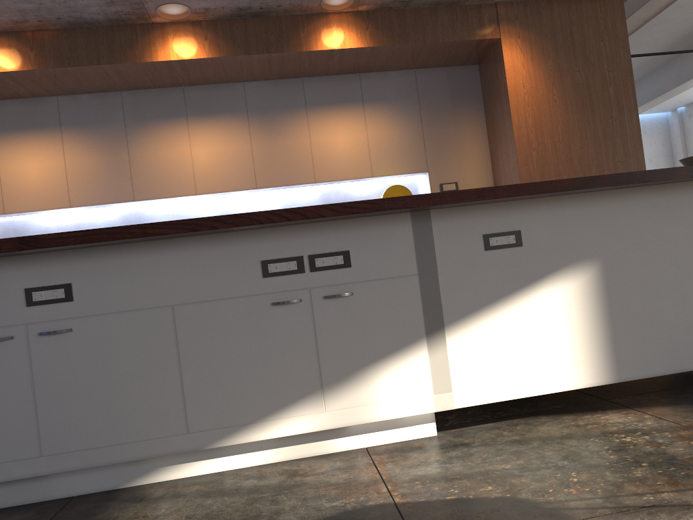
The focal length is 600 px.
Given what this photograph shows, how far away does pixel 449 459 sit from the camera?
210 centimetres

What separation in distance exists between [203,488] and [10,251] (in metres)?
1.06

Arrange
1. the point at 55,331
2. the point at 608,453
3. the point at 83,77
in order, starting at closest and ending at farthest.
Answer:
the point at 608,453
the point at 55,331
the point at 83,77

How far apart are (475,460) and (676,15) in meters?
9.00

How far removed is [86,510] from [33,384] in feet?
1.62

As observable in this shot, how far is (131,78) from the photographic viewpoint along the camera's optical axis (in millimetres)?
4596

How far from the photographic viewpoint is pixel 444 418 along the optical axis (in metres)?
2.72

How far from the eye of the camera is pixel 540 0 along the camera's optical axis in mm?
4761

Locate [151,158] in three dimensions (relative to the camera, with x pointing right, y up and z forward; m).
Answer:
(-1.78, 0.92, 4.83)

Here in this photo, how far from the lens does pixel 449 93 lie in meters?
5.20

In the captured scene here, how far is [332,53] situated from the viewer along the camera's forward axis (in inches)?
181

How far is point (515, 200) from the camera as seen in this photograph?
8.08ft

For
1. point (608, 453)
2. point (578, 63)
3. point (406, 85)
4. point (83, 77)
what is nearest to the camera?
point (608, 453)

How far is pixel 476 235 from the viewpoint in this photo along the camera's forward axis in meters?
2.43

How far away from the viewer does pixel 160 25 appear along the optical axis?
4344mm

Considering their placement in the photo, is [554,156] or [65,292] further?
[554,156]

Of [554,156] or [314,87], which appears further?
[314,87]

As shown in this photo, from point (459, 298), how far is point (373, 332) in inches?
14.6

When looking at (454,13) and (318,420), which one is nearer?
(318,420)

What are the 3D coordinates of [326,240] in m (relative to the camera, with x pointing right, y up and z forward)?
(-0.18, 0.13, 2.34)

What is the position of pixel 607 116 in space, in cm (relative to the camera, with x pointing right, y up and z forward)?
(189, 125, 481)

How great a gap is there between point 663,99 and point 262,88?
31.2 feet

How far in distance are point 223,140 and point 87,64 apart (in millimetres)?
1110
